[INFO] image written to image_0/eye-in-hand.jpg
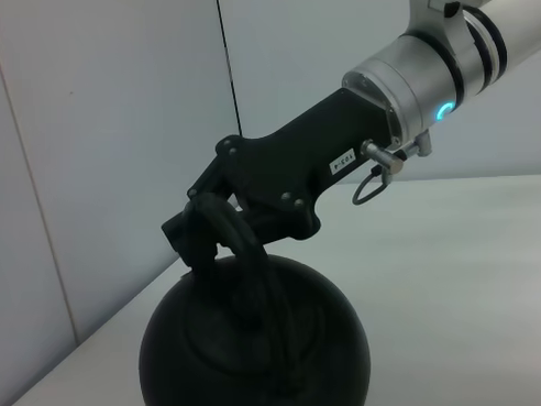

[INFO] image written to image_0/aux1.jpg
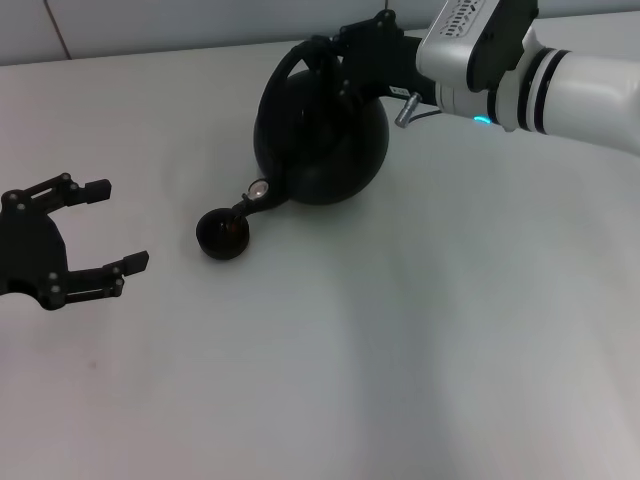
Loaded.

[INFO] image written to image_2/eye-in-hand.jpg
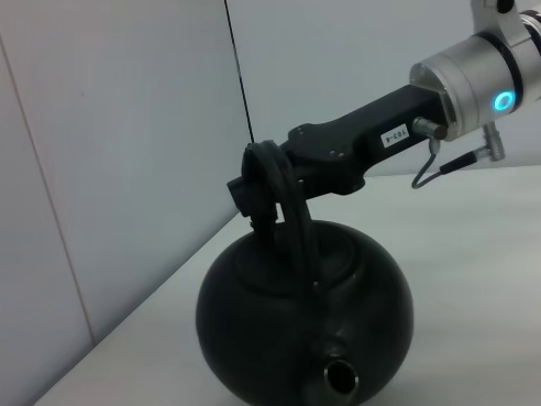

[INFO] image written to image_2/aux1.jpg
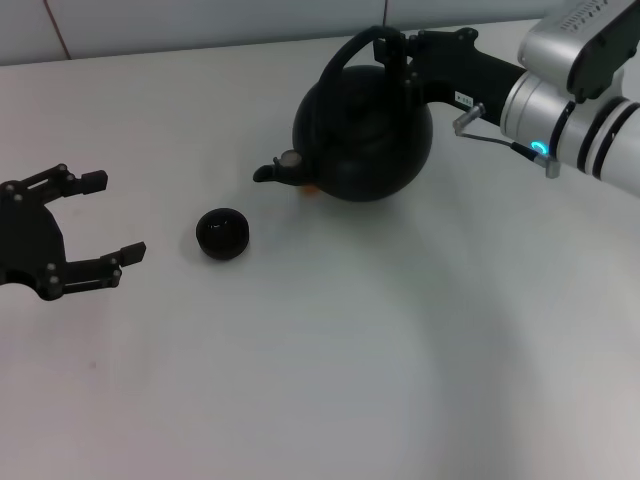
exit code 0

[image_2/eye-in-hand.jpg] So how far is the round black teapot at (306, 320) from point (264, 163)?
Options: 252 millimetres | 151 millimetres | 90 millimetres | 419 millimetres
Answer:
90 millimetres
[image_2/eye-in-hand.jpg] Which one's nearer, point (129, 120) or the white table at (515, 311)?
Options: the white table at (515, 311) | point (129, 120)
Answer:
the white table at (515, 311)
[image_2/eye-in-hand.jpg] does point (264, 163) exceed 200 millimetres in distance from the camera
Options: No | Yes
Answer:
Yes
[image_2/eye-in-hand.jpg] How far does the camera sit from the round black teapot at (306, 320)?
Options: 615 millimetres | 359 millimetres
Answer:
359 millimetres
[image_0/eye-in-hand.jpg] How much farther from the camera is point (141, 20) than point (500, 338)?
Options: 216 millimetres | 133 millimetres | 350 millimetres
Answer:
216 millimetres
